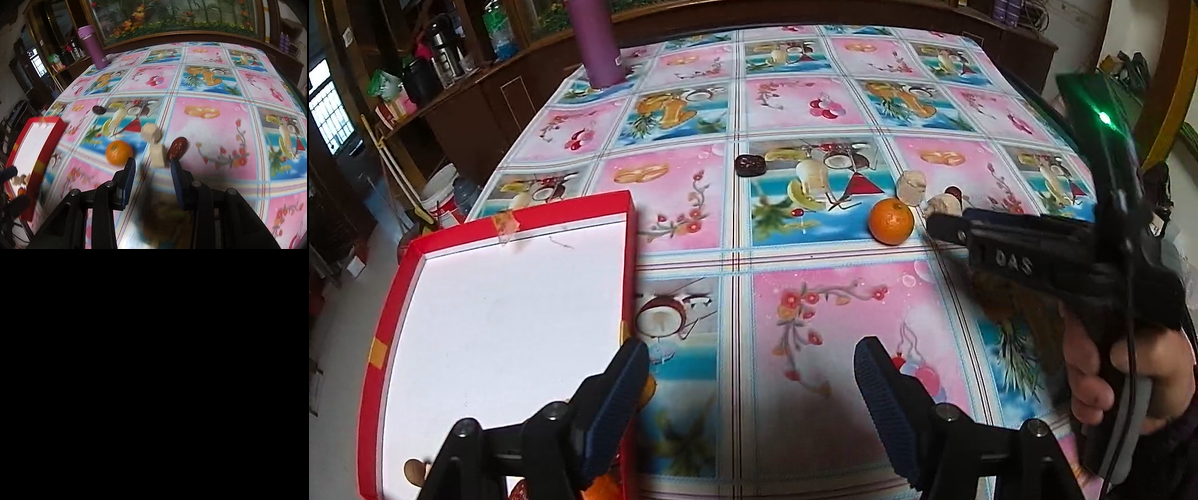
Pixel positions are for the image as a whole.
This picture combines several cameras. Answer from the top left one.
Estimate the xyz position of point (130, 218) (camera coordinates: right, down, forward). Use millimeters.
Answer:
(-24, 98, 98)

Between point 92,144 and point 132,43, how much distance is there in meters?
1.241

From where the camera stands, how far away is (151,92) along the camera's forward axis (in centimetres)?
23.0

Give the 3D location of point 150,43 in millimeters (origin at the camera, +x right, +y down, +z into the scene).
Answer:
(-23, -805, 1015)

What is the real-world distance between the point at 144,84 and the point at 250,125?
0.222 m

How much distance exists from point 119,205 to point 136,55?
0.506 m

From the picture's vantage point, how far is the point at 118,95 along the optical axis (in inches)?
9.95

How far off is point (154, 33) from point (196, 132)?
49.03 inches

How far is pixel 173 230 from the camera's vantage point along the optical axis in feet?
0.270

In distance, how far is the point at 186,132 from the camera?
0.155 m

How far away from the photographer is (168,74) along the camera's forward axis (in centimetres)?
26.5

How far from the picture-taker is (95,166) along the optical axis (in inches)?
5.87

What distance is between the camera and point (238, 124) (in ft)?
0.467

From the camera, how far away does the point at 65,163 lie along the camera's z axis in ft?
0.536

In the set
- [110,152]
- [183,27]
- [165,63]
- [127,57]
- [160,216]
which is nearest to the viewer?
[160,216]

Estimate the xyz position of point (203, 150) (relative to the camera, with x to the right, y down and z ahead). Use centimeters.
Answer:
(5.9, 3.0, 13.3)

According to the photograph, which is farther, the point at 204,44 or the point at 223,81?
the point at 204,44

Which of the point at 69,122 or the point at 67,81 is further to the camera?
the point at 67,81

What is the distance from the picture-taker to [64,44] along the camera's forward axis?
1284mm

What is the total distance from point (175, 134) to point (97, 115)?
0.524 ft

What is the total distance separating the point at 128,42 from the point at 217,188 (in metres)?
1.361

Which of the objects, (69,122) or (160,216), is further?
(69,122)

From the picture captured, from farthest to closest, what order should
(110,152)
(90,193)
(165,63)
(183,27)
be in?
(183,27) → (165,63) → (110,152) → (90,193)
